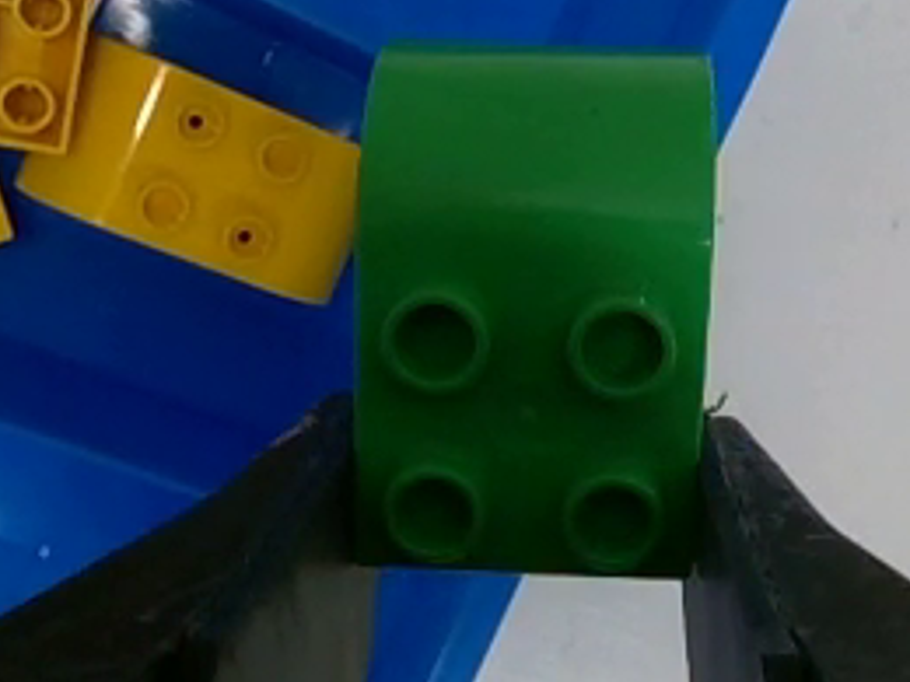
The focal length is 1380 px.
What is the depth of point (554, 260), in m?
0.123
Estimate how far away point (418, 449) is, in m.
0.127
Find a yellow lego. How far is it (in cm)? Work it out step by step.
Pixel: (183, 166)
Opposite edges: (168, 250), (232, 91)
Apparent size = √((232 − 168)² + (250 − 91)²) = 171 px
Real size ≈ 3.1 cm
Distance = focal length × real size / apparent size = 1380 × 3.1 / 171 = 25.0 cm
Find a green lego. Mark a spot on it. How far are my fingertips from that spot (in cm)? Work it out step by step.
Where the fingertips would meet: at (528, 435), depth ≈ 14.9 cm
Green lego: at (533, 183), depth ≈ 12.2 cm
Ahead = object depth − fingertip depth = 12.2 − 14.9 = -2.7 cm
Right of the fingertips ≈ 0.2 cm
Down from the fingertips ≈ -2.5 cm
Straight-line distance = √(ahead² + right² + down²) = √((-2.7)² + 0.2² + (-2.5)²) = 3.7 cm
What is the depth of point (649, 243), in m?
0.123
